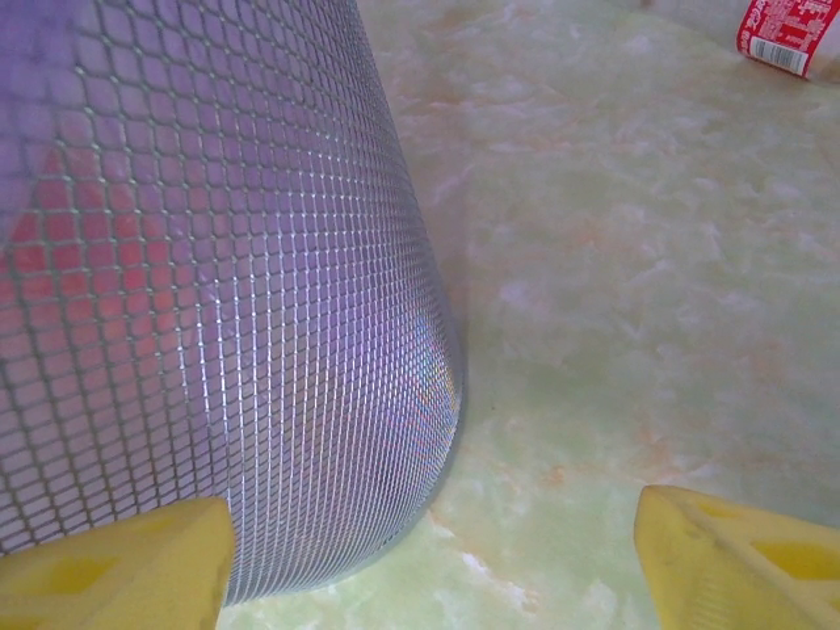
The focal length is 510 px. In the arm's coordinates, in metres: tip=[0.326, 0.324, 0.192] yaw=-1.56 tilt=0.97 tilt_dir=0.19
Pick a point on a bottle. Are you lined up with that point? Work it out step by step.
Bottle: pixel (792, 36)
Spot straight below the gripper: (524, 567)
Gap right in the image ≈ 0.187 m
Gap up in the image ≈ 0.269 m
Image right, in the arm's axes = (cos(yaw), sin(yaw)) = (cos(-1.56), sin(-1.56)) = (0.011, -1.000)
Image up, in the arm's axes = (-sin(yaw), cos(yaw)) = (1.000, 0.011)
Move = gap right * image right + gap up * image up = 0.187 * (0.011, -1.000) + 0.269 * (1.000, 0.011) = (0.271, -0.184) m
Target = tip + move = (0.326, 0.324) + (0.271, -0.184) = (0.597, 0.140) m
Distance to move = sqrt(0.271^2 + (-0.184)^2) = 0.328 m
Lined up (within 0.02 m)? 0.328 >= 0.02, so no
